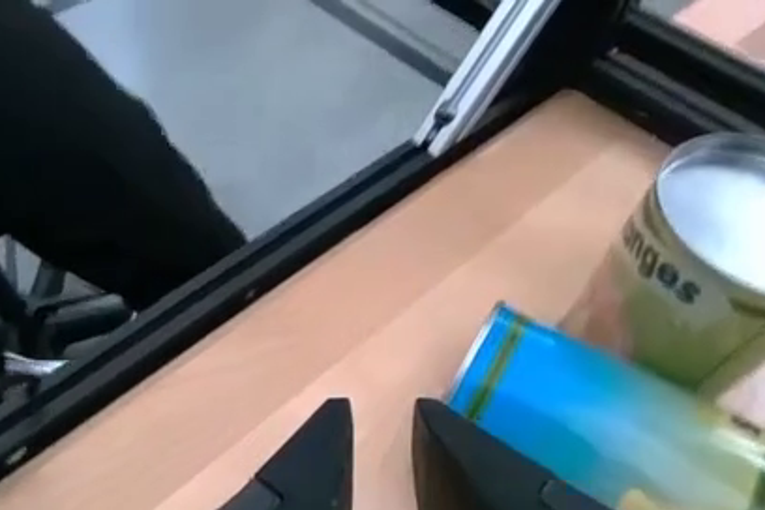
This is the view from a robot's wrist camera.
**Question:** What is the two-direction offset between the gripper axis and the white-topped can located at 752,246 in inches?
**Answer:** 4.5 in right, 0.7 in up.

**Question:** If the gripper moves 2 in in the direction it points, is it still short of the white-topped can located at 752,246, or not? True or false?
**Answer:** True.

